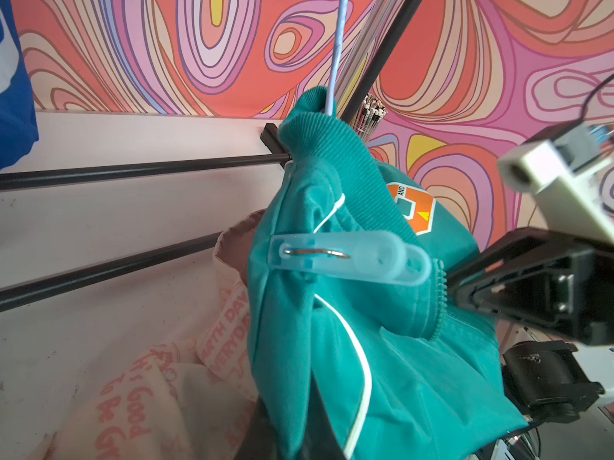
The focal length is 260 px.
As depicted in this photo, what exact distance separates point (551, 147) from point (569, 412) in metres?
0.364

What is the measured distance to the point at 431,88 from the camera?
2.311ft

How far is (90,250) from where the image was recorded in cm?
31.1

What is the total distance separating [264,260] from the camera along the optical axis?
0.090 m

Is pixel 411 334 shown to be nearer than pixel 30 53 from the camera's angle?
Yes

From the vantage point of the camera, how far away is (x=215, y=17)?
1.678ft

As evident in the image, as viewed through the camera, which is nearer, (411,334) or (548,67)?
(411,334)

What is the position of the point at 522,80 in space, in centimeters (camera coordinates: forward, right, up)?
(58.5, 45.2, 29.8)

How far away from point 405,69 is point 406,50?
0.044 metres

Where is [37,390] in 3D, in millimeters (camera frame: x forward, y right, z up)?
(221, -254, -141)

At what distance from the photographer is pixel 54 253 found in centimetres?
28.9

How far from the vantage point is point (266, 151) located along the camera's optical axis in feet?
2.083

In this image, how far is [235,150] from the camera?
1.913 ft

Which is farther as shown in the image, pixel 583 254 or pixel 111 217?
pixel 111 217

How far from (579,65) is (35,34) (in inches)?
37.36

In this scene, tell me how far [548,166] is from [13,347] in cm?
48.4

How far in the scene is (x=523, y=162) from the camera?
20.7 centimetres

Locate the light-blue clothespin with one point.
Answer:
[346,261]
